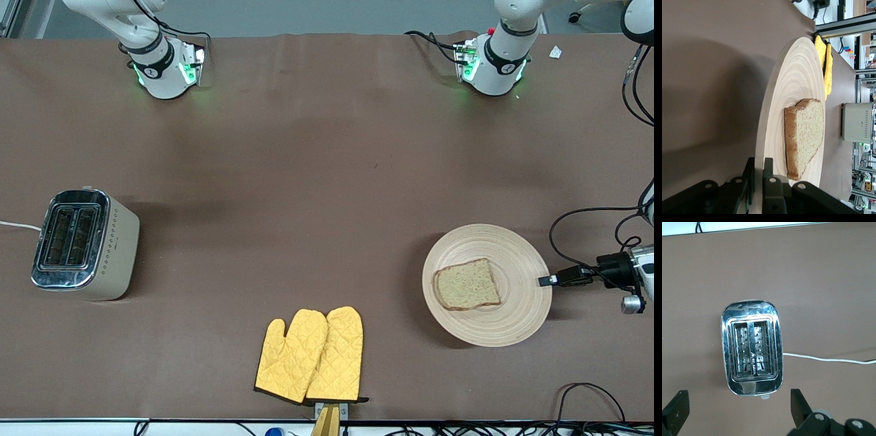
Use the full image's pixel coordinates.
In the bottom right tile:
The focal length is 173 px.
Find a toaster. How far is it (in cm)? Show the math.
Pixel: (751, 347)
Edges: (748, 300), (756, 395)
Apparent span = √((756 − 748)² + (395 − 300)²) = 95 px
Actual span ≈ 24.8 cm
Distance = focal length × actual span / apparent span = 173 × 24.8 / 95 = 45.2 cm
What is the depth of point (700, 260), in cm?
62.4
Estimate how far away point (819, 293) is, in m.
0.63
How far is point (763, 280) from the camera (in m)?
0.63
